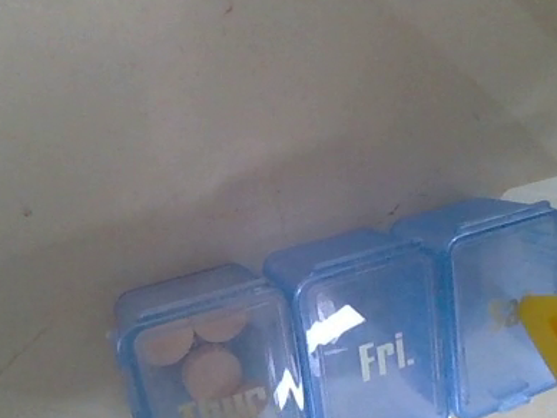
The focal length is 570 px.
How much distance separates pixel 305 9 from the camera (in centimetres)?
10.9

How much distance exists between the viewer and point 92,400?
0.341 ft

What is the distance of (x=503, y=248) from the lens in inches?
4.37

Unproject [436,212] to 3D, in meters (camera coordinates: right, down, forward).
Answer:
(0.033, 0.001, 0.121)

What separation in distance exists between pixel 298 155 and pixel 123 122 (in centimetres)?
3.4

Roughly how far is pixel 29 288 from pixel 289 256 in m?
0.05

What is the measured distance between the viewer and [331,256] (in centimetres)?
10.4

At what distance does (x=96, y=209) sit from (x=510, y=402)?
0.297ft

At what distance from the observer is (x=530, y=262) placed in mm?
112

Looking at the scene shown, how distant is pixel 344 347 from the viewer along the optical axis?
0.10 meters

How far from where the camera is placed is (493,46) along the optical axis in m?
0.12

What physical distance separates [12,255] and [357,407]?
67 millimetres

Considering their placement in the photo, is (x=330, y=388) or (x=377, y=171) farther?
(x=377, y=171)

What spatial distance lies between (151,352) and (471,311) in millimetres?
61

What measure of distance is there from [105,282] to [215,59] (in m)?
0.04

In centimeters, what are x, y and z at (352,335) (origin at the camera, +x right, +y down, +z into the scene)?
(1.3, 2.3, 9.9)

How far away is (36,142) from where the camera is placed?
3.74 inches

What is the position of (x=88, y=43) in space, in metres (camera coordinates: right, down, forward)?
(-0.032, -0.028, 0.096)

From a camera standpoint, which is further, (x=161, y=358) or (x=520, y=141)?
(x=520, y=141)

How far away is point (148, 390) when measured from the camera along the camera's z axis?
0.305 ft
